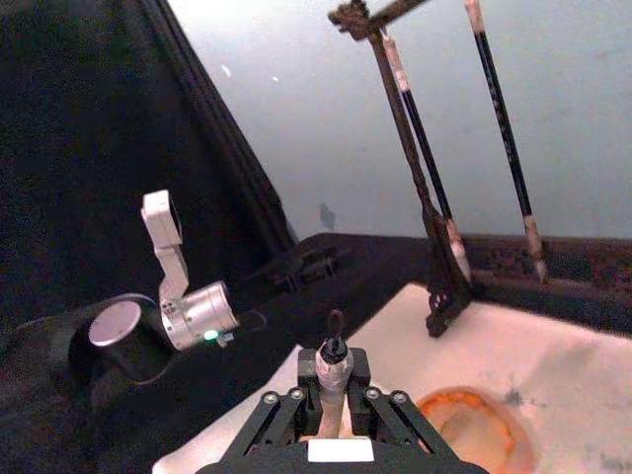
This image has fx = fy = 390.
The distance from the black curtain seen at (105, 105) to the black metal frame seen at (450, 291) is eighty-six centimetres.
